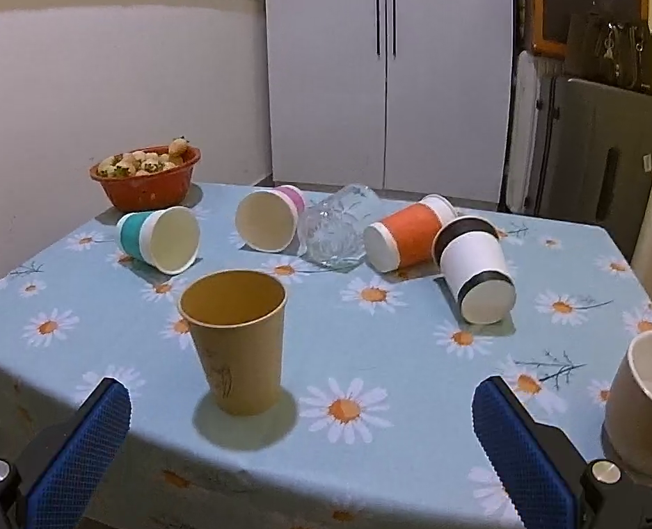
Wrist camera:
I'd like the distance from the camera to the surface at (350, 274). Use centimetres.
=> 46.8cm, roughly.
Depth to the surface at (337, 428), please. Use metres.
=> I'd say 0.280m.
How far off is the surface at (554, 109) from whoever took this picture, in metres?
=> Around 1.100m.
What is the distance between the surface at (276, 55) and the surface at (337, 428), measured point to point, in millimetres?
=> It's about 1730mm.
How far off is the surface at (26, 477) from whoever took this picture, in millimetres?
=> I'd say 61mm.
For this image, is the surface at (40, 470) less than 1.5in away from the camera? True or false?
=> false
